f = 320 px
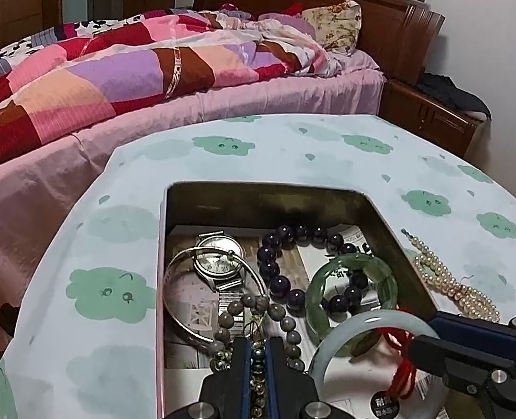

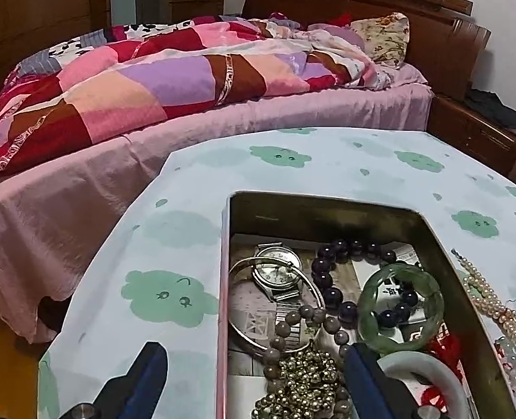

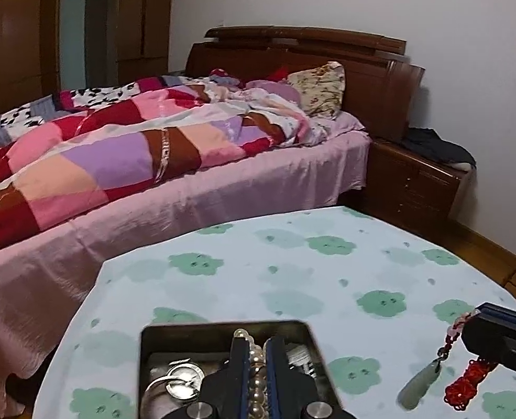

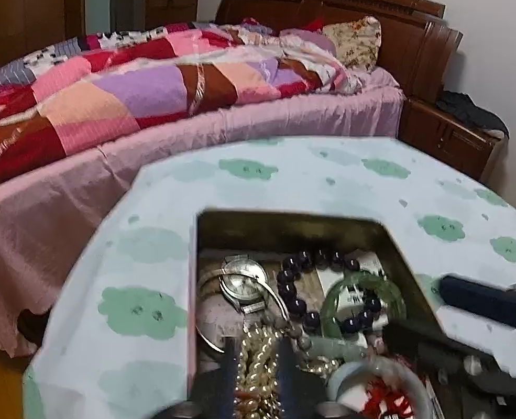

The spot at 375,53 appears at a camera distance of 158 centimetres.
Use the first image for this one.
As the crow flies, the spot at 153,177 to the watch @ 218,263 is 13 centimetres.
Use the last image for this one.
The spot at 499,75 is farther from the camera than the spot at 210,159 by 95 centimetres.
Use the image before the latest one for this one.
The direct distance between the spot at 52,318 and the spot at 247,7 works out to 268 centimetres.
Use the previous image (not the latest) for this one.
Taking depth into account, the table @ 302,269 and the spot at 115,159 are 68 centimetres apart.
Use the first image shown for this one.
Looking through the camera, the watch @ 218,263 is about 21 centimetres away.
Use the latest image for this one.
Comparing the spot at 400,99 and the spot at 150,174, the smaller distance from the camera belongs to the spot at 150,174.
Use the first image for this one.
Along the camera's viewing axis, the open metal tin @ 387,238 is 21 centimetres out.
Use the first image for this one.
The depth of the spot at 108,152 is 71 centimetres.
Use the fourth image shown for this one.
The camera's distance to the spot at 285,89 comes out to 115 centimetres.
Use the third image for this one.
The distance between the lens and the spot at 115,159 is 85 centimetres.
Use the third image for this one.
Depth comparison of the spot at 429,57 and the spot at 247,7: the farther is the spot at 247,7.
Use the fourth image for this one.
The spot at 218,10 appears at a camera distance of 254 centimetres.
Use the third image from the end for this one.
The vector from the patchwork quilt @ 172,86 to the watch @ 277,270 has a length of 74 centimetres.
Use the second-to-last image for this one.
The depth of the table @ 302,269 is 40 centimetres.
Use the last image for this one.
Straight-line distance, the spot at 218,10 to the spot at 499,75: 231 centimetres.
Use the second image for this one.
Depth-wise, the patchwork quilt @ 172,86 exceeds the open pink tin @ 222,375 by 69 centimetres.
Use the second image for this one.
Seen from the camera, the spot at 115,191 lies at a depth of 72 centimetres.
